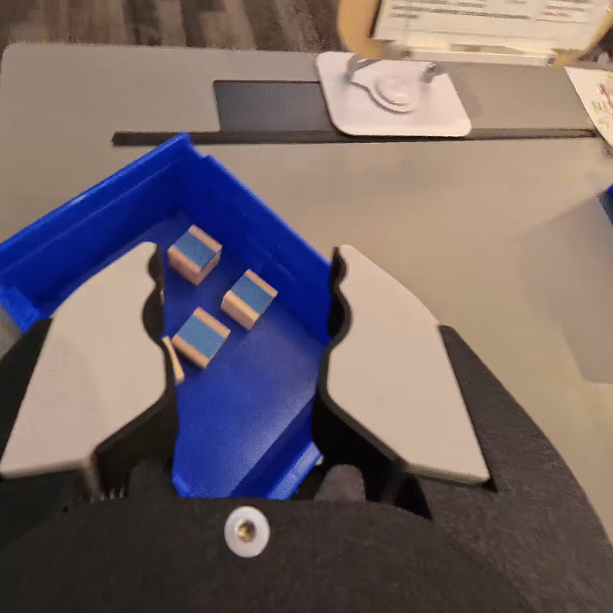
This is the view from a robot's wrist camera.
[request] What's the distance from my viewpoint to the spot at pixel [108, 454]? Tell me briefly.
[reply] It's roughly 2.4 in from the lens.
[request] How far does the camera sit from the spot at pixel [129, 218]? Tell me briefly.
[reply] The camera is 13.7 in from the spot at pixel [129, 218].
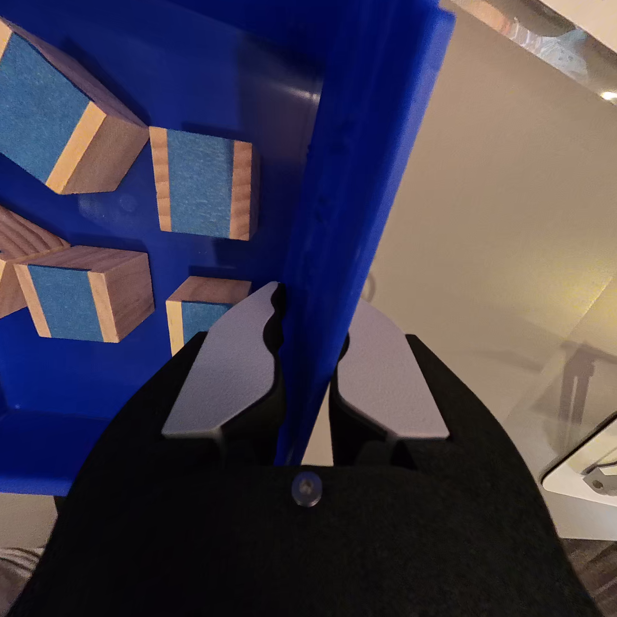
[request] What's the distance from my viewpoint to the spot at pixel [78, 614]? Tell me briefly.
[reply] It's roughly 1.4 in from the lens.
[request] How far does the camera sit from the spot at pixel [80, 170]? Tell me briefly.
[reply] The camera is 4.2 in from the spot at pixel [80, 170].
